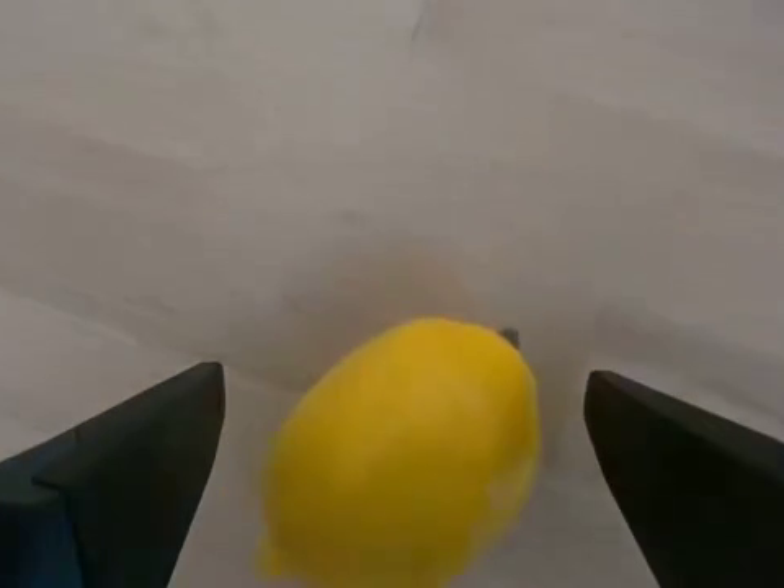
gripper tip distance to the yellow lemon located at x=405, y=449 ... 1.5 centimeters
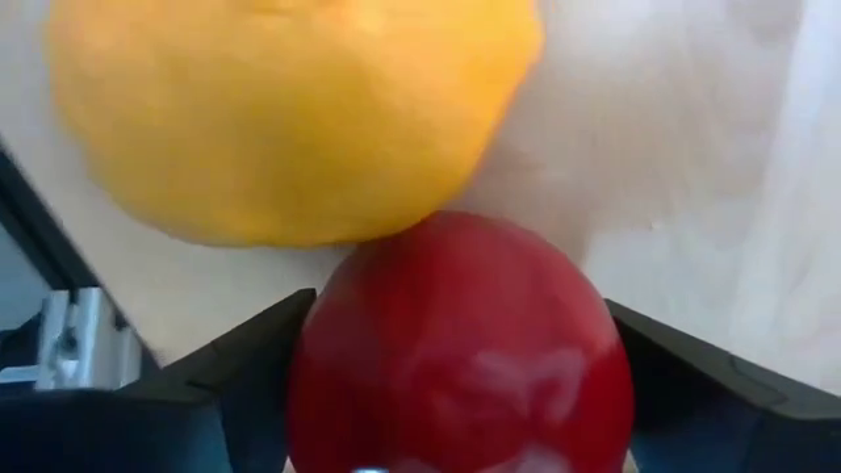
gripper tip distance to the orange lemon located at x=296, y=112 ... 7.1 centimeters
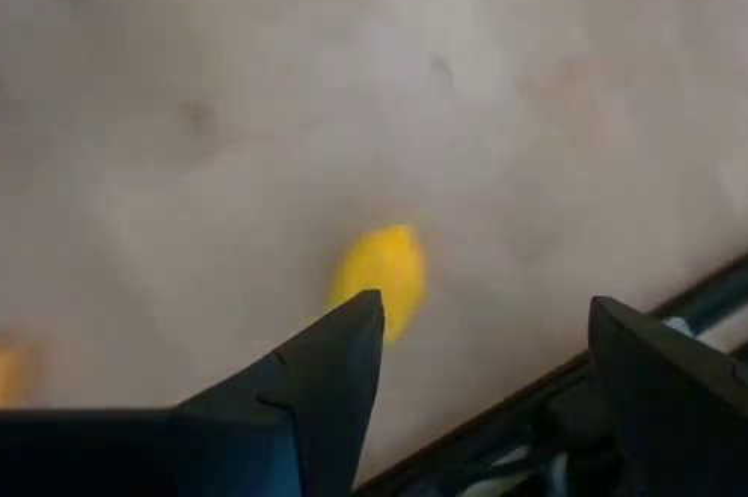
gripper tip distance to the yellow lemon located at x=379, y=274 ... 13.1 centimeters
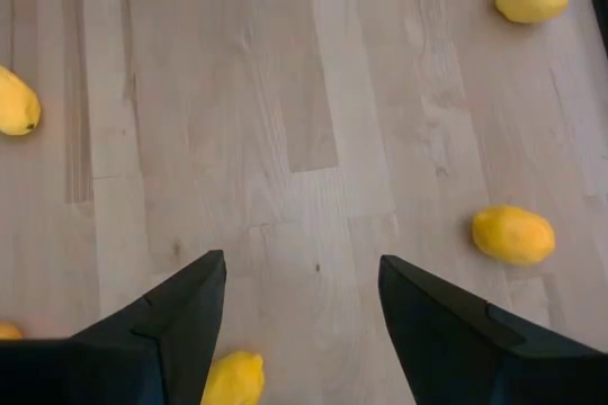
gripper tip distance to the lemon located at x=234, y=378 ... 20.9 centimeters
